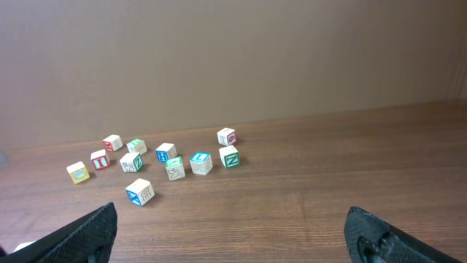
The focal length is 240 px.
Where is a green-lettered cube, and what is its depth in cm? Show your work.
Position in the image: (229, 153)
Edges: (227, 147), (232, 167)
Span in the image = √((232 - 227)² + (167 - 147)²) = 21 px
Physical span ≈ 4.1 cm
Depth = focal length × physical span / span in the image = 240 × 4.1 / 21 = 46.9 cm
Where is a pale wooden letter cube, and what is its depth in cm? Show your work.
Position in the image: (174, 164)
Edges: (172, 159), (177, 178)
Span in the image = √((177 - 172)² + (178 - 159)²) = 20 px
Physical span ≈ 3.8 cm
Depth = focal length × physical span / span in the image = 240 × 3.8 / 20 = 45.6 cm
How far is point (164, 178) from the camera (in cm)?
45.5
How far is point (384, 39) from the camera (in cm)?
53.2
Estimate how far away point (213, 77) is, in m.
0.59
